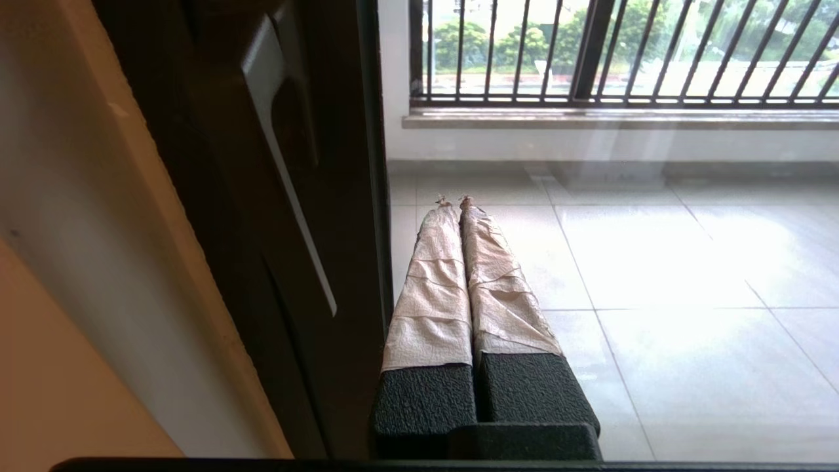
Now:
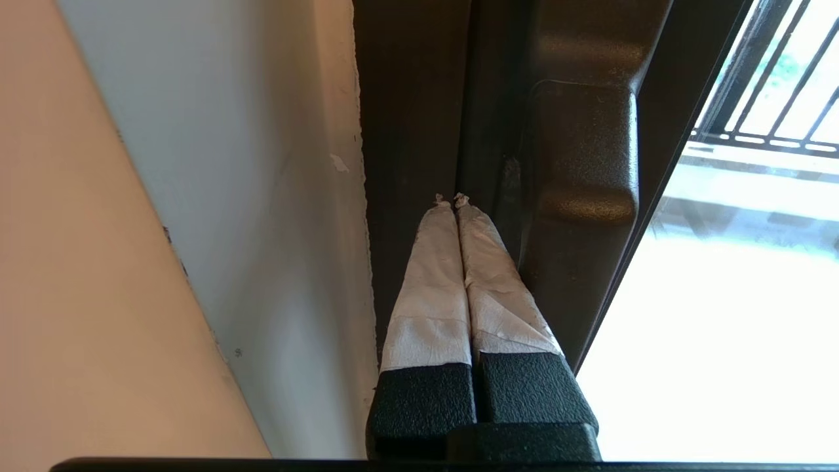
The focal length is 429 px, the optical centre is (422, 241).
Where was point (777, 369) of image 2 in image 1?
[711, 341]
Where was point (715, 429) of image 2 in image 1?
[660, 399]
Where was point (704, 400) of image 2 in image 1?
[650, 374]
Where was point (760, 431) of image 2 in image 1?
[698, 397]
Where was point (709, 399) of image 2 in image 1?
[654, 373]
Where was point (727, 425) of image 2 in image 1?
[670, 394]
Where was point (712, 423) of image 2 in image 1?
[657, 394]
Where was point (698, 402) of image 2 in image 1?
[644, 376]
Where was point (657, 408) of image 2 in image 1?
[608, 384]
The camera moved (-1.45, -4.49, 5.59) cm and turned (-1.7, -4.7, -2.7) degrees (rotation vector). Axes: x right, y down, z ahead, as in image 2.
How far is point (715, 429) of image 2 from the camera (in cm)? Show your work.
In image 1: (660, 399)
Lens distortion: small
With the camera's turn undone = (660, 399) rotated by (1.7, 4.7, 2.7) degrees = (697, 404)
Parallax in y = 404 - 429 = -25 px
Pixels from centre = 404 - 241 = 163 px
Depth = (focal length * move down - pixels from centre * move ahead) / parallax = (429 * (-4.49) - 163 * 5.59) / (-25) = (-1926.21 - 911.17) / (-25) = -2837.38 / (-25) = 113.5 cm
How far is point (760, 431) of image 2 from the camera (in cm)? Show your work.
In image 1: (698, 397)
Lens distortion: small
With the camera's turn undone = (698, 397) rotated by (1.7, 4.7, 2.7) degrees = (739, 406)
Parallax in y = 406 - 431 = -25 px
Pixels from centre = 406 - 241 = 165 px
Depth = (focal length * move down - pixels from centre * move ahead) / parallax = (429 * (-4.49) - 165 * 5.59) / (-25) = (-1926.21 - 922.35) / (-25) = -2848.56 / (-25) = 113.9 cm
